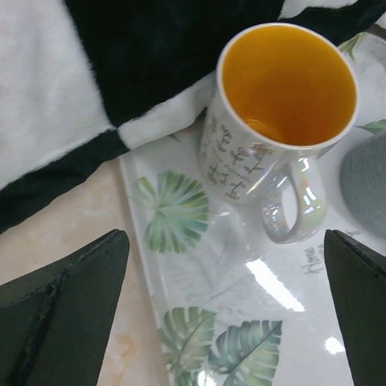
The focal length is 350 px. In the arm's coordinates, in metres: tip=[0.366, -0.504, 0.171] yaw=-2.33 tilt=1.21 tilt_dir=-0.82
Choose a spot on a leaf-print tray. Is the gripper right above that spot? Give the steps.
Leaf-print tray: pixel (256, 298)
Spot straight below the gripper: (193, 274)
Error right in the picture ~ 0.052 m
Error up in the picture ~ -0.018 m
Picture right, in the arm's axes = (cos(yaw), sin(yaw)) = (cos(-2.33), sin(-2.33)) = (-0.688, -0.725)
Picture up, in the arm's axes = (-sin(yaw), cos(yaw)) = (0.725, -0.688)
Move = error right * picture right + error up * picture up = 0.052 * (-0.688, -0.725) + (-0.018) * (0.725, -0.688) = (-0.049, -0.025) m
Target = tip + move = (0.366, -0.504) + (-0.049, -0.025) = (0.317, -0.529) m
Length of the move = sqrt((-0.049)**2 + (-0.025)**2) = 0.055 m
Lined up (within 0.02 m)? 0.055 >= 0.02, so no
